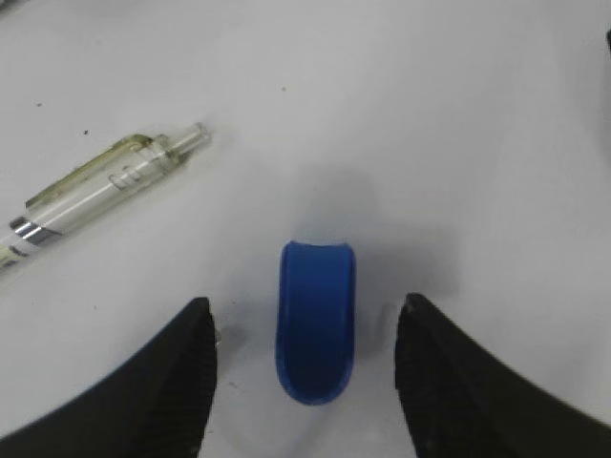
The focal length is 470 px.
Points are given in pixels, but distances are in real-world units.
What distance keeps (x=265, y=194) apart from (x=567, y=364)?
0.354 feet

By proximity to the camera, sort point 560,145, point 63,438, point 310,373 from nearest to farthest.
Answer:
point 63,438 < point 310,373 < point 560,145

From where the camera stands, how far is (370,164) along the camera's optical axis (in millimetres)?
147

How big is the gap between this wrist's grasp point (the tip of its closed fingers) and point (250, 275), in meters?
0.032

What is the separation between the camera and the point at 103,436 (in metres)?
0.064

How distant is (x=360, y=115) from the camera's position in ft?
0.480

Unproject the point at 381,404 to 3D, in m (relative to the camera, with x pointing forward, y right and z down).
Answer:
(0.149, 0.023, 0.061)

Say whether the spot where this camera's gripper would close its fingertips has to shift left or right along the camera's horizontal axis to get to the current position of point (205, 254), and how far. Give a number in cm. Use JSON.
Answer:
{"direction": "left", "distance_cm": 3.1}

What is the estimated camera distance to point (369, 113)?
0.480 ft

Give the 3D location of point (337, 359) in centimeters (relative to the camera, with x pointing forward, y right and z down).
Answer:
(11.4, 0.7, 3.6)

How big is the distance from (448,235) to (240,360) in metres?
0.077

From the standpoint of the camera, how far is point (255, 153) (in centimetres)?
14.7

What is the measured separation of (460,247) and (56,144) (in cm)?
13.0

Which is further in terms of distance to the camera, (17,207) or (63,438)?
(17,207)

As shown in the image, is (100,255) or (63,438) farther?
(100,255)

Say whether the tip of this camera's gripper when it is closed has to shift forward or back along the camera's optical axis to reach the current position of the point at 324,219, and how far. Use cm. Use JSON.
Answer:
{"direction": "forward", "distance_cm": 2.6}

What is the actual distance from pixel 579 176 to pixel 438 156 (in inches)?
1.71

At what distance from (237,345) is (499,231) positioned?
0.090 m

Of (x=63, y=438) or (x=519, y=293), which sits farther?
(x=519, y=293)

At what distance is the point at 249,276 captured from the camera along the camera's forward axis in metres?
0.148

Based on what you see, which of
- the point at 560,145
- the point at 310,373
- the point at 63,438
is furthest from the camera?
the point at 560,145

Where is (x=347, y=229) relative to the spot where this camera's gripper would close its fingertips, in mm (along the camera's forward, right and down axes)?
(26, 14, -19)

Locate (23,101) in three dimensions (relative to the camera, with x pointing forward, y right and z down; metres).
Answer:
(0.148, -0.089, -0.034)

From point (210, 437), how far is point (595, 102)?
0.522 feet

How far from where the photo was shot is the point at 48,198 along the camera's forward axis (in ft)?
0.463

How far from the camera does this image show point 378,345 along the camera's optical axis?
148 mm

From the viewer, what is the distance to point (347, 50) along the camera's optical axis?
146 millimetres
